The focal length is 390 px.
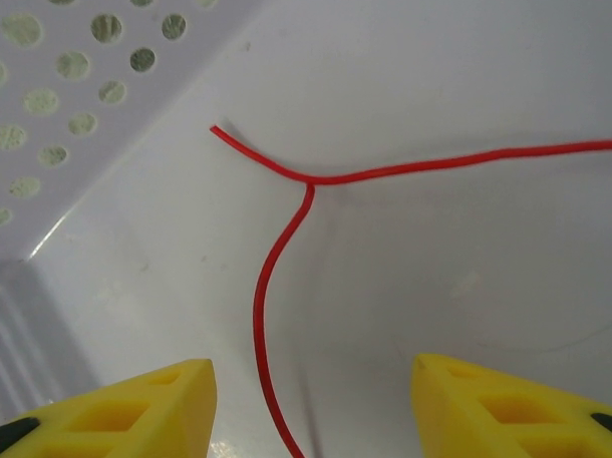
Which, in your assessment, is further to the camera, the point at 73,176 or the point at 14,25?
the point at 73,176

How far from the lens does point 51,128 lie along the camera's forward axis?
0.128 metres

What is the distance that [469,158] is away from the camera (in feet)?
0.375

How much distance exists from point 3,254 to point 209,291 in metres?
0.089

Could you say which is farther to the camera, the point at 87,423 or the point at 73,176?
the point at 73,176

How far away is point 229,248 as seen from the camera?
0.132m

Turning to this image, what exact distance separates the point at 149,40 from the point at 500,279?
0.439 ft

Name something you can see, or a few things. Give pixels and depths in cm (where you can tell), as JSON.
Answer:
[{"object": "red cable", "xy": [387, 172]}, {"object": "purple basket", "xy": [67, 85], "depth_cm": 12.2}]

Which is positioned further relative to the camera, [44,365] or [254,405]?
[44,365]

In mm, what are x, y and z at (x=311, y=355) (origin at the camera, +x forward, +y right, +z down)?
(120, 2, 39)

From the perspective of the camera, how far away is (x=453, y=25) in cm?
12.1

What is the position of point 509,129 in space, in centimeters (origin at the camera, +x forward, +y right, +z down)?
(11.2, 5.9, -2.9)

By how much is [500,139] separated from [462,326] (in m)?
0.055

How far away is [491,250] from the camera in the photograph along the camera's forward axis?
0.359 feet

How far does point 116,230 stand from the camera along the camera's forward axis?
0.477 ft

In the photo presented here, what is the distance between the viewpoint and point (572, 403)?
0.217 feet

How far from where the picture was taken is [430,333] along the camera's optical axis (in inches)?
4.39

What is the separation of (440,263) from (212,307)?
0.074 m
